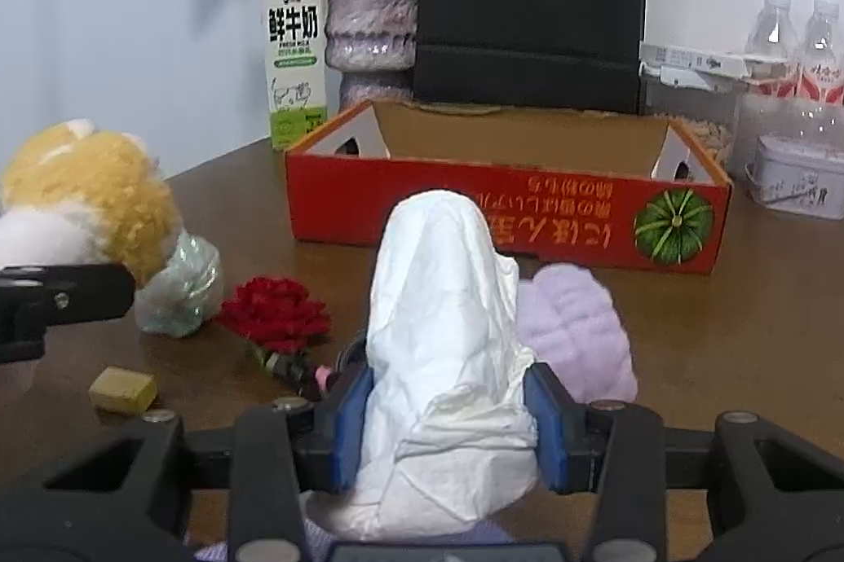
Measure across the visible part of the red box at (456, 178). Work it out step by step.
Actual size: about 31.9 cm
Edge pixels: (285, 166), (729, 199)
Size in the image = sqrt((729 - 285)^2 + (199 - 166)^2) = 445 px
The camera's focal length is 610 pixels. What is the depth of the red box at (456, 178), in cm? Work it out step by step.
Distance from the camera = focal length * actual size / size in the image = 610 * 31.9 / 445 = 43.7 cm
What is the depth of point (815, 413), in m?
0.268
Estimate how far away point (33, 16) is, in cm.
104.3
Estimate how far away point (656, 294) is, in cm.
39.0
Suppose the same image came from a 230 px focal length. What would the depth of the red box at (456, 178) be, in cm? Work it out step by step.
Distance from the camera = focal length * actual size / size in the image = 230 * 31.9 / 445 = 16.5 cm
